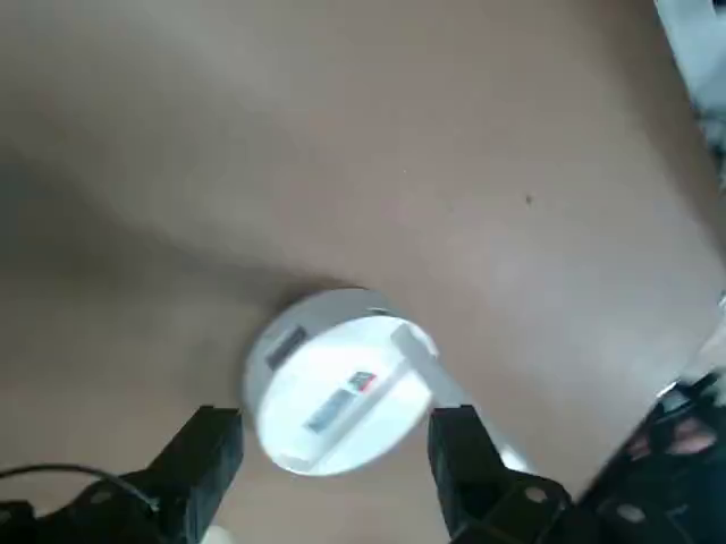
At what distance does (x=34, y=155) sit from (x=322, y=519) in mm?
324

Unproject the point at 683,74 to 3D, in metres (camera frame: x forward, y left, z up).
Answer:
(0.333, -0.242, 0.155)

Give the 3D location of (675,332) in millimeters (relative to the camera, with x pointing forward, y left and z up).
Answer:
(519, -369, -67)

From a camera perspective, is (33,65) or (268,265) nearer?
(33,65)

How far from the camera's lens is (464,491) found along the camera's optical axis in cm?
10.1

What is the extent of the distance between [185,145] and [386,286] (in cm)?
14.5

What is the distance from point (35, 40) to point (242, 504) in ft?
0.960

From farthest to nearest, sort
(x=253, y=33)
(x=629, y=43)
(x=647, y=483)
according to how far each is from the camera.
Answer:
(x=647, y=483), (x=629, y=43), (x=253, y=33)

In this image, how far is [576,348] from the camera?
42.9 centimetres

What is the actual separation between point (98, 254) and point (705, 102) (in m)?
0.454

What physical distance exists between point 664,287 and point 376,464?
35.3cm

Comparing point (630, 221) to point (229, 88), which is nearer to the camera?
point (229, 88)

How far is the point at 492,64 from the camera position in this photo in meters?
0.253

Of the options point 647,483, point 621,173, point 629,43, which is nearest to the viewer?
point 629,43

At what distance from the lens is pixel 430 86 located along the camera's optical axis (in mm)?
241

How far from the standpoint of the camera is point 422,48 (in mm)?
230

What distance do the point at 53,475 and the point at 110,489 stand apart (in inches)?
7.61

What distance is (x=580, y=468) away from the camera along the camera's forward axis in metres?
0.559

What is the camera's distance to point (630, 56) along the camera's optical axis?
0.981 ft

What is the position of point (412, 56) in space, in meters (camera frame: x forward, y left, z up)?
(0.229, -0.024, 0.116)

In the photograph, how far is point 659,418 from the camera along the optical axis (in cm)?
87.6

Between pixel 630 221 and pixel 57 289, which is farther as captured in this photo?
pixel 630 221

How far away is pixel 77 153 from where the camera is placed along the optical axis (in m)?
0.181
